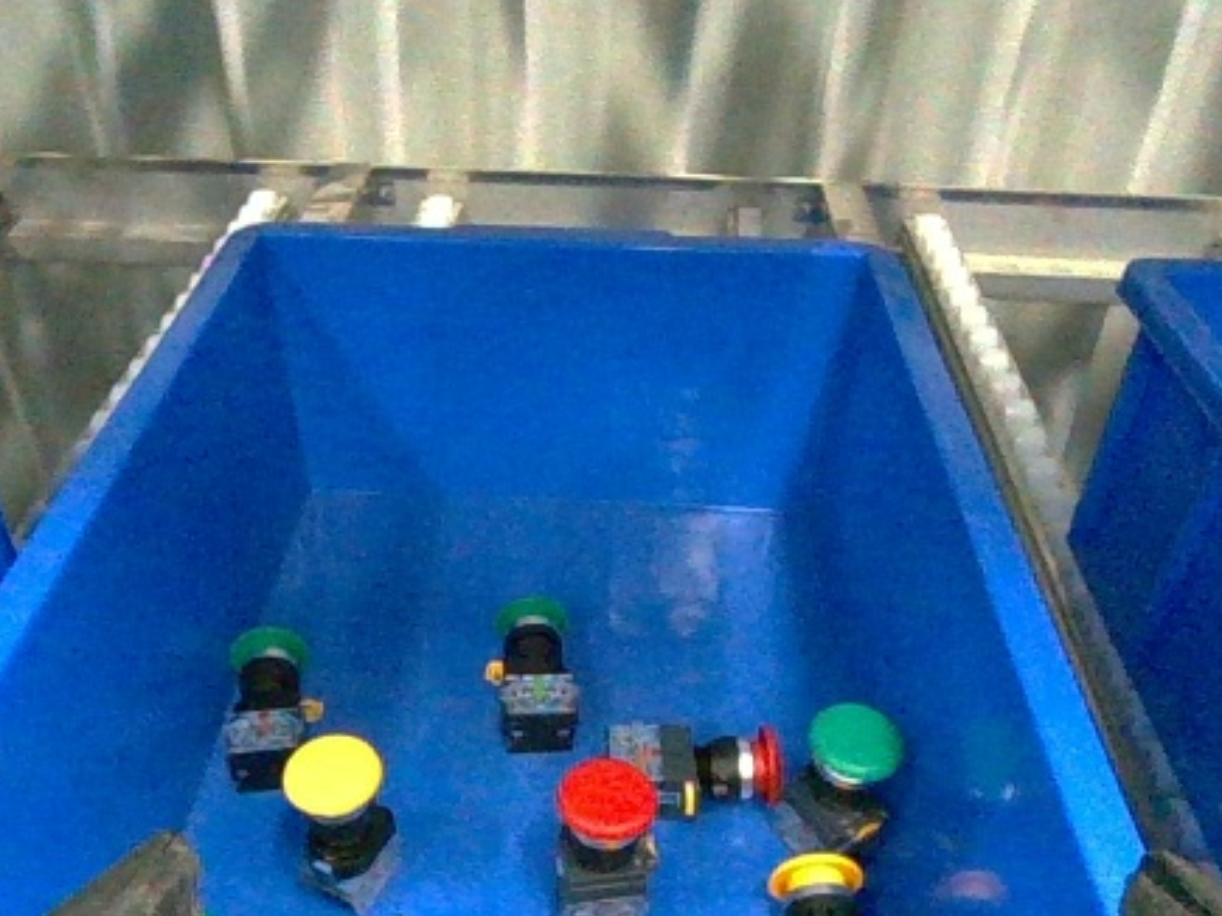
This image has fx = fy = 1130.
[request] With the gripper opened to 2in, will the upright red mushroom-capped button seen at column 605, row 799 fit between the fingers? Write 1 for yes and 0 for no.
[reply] 1
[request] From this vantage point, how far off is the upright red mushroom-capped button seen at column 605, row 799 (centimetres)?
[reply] 43.8cm
